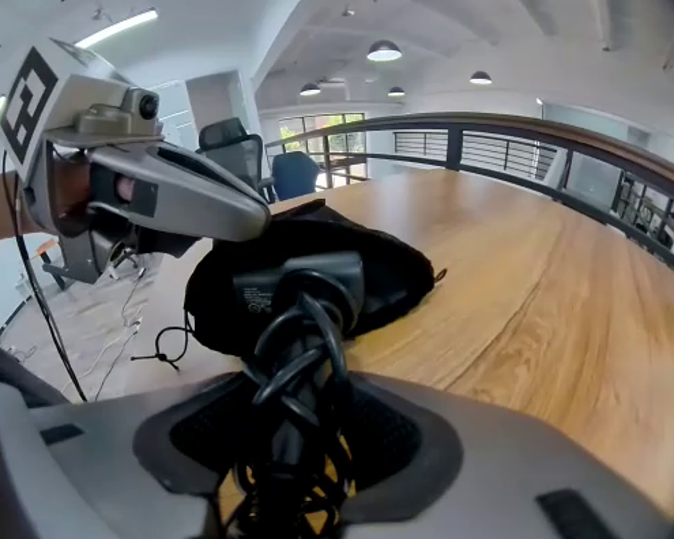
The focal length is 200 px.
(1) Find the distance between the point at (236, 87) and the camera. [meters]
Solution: about 2.497 m
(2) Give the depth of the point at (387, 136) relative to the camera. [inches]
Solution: about 249.6 in
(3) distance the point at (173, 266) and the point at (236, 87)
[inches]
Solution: about 157.7 in
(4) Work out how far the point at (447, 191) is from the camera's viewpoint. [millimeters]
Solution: about 513 mm
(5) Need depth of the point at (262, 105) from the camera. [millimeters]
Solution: about 4210 mm
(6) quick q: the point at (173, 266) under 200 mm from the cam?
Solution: no
